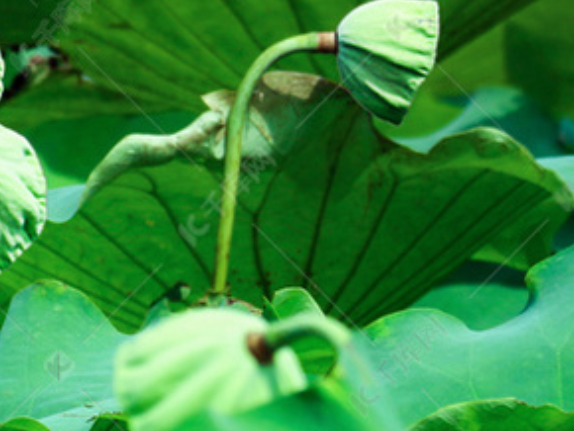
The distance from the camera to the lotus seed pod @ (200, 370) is 107.9 centimeters.
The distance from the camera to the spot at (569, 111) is 191.2 centimeters.
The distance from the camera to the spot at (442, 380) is 136.1 centimeters.
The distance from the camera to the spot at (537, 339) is 139.2 centimeters.
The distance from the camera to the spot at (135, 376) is 106.9 centimeters.
